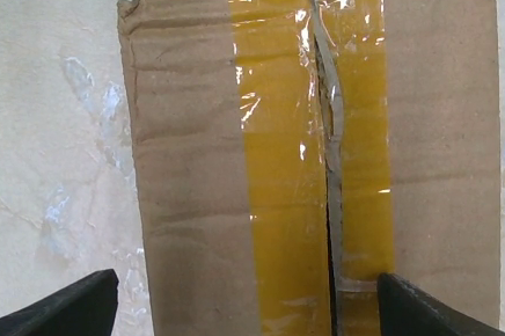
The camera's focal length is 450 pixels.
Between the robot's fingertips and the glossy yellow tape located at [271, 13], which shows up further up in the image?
the glossy yellow tape located at [271, 13]
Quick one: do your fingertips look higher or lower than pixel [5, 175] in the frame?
lower
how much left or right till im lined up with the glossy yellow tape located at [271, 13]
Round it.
1cm right
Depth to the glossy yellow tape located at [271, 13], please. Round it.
approximately 13cm
